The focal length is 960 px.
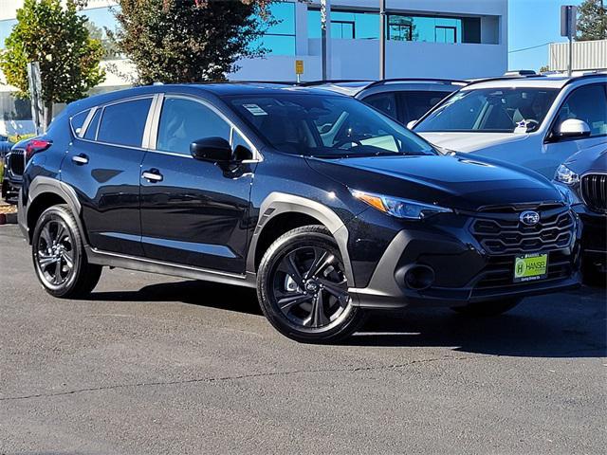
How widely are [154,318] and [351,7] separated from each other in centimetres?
3756

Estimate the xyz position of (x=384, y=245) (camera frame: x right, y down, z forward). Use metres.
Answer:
(0.49, 0.11, 5.80)

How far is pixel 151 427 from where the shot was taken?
4.61 meters

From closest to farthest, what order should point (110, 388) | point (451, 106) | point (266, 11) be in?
1. point (110, 388)
2. point (451, 106)
3. point (266, 11)

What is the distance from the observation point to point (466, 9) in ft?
156

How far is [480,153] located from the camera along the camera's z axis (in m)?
9.31

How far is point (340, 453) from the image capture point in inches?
167

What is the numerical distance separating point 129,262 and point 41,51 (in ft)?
82.4

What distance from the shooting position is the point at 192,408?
16.1 ft

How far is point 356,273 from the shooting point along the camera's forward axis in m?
5.92

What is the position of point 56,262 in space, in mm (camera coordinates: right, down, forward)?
(-2026, 284, 7902)

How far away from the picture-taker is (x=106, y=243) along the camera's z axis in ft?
24.5

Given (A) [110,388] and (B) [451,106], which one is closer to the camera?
(A) [110,388]

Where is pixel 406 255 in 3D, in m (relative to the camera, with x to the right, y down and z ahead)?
(0.61, 0.17, 5.75)

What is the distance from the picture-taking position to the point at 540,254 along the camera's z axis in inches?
242

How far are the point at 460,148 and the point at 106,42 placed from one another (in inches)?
1131

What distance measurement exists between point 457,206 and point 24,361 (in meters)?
2.80

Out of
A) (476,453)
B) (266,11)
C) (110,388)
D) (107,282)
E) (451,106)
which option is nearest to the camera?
(476,453)

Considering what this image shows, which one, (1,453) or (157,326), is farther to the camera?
(157,326)

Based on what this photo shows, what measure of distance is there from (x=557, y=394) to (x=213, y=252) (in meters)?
2.62

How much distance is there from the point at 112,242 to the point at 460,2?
42258 mm

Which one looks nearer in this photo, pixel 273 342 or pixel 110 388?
pixel 110 388

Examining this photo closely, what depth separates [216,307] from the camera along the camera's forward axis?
7.54m
